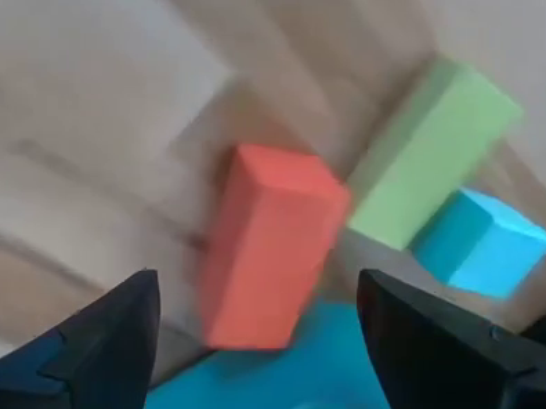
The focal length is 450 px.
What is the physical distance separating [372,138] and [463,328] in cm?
9.4

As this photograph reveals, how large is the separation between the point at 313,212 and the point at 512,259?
84 mm

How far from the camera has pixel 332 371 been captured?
0.513ft

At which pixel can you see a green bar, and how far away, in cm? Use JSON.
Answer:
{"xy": [434, 151], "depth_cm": 15.4}

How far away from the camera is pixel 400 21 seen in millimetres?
142

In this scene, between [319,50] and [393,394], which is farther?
[319,50]

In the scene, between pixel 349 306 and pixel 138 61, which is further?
pixel 349 306

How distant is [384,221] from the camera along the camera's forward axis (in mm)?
161

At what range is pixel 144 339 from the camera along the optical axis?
0.088 meters

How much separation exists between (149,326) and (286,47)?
0.294 feet

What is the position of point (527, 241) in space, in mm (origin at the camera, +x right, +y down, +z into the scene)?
(88, 13, 166)

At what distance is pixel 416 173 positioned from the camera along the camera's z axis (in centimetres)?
15.6

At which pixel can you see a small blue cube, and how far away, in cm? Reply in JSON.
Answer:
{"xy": [480, 242], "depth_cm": 16.0}

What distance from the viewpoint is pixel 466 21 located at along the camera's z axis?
149 mm

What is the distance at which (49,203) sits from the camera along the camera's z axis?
138mm

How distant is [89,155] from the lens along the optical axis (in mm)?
134

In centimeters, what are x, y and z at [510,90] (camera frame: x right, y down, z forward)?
(8.2, -4.0, 16.7)

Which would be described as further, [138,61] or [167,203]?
[167,203]

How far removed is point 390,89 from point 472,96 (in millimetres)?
25

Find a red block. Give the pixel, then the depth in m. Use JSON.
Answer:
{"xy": [270, 243], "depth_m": 0.133}
